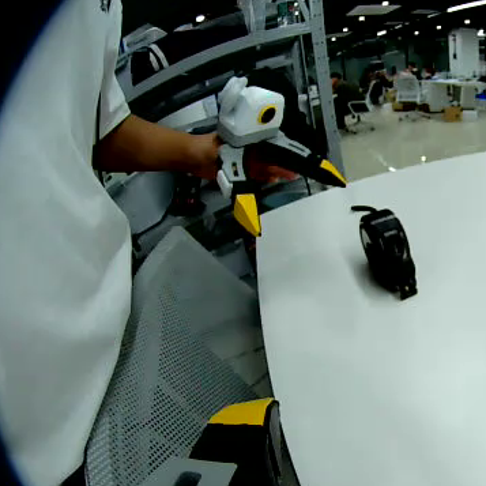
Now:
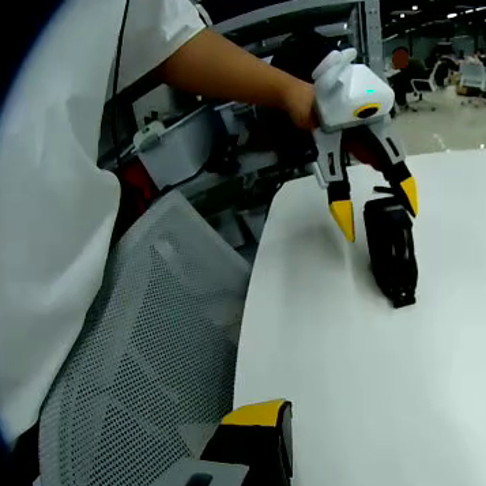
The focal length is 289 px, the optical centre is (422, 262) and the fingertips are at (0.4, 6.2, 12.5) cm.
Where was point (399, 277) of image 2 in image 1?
[401, 274]
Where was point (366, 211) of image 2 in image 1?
[362, 226]
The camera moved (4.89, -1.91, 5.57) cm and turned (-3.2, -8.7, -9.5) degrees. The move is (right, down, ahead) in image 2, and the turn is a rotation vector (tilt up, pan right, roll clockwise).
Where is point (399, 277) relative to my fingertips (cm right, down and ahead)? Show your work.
Same point in image 1: (401, 274)
Lens distortion: small
Corrected for the turn = (401, 274) rotated by (3.2, 8.7, 9.5) degrees = (444, 258)
Parallax in x = 444 - 399 = 45 px
Pixels from centre = 444 - 422 = 22 px
Depth = (focal length × move right - pixels from centre × move ahead) / parallax = (289 × 4.89 - 22 × 5.57) / 45 = (1413.21 - 122.54) / 45 = 1290.67 / 45 = 28.7 cm
Right of the camera = (x - centre x) × depth / focal length = (399 - 422) × 28.7 / 289 = -2.3 cm
Down from the camera = (y - centre y) × depth / focal length = (277 - 262) × 28.7 / 289 = 1.5 cm
Offset = (right, down, depth) - fingertips = (-2.3, 1.5, 28.7) - (0.4, 6.2, 12.5) = (-2.7, -4.7, 16.2) cm
Between the fingers? no
